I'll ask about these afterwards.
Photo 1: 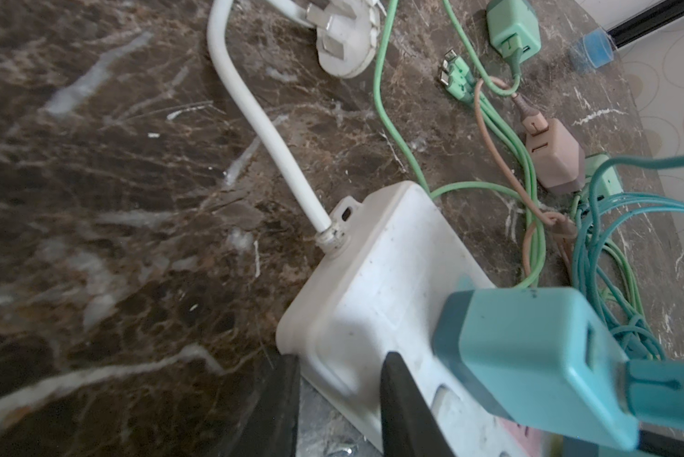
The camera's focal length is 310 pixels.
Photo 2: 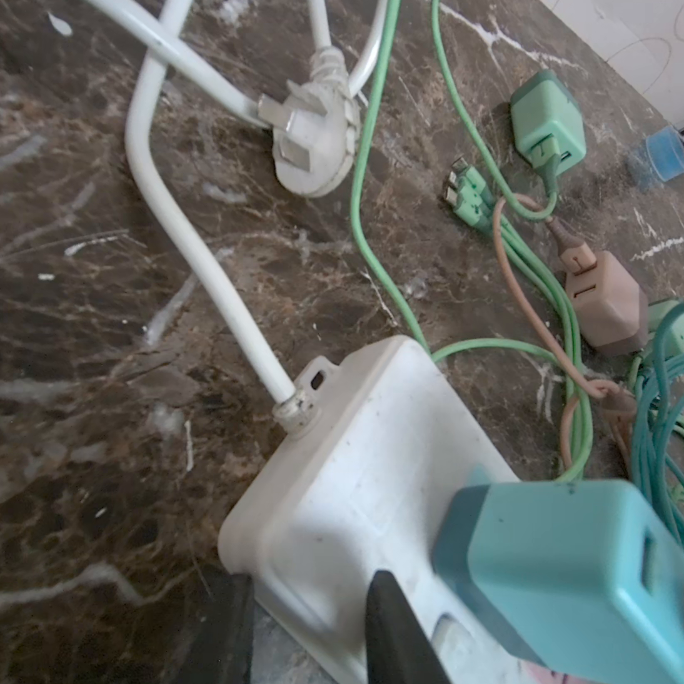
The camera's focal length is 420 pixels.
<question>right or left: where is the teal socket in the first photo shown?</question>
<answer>right</answer>
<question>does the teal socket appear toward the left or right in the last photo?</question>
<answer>right</answer>
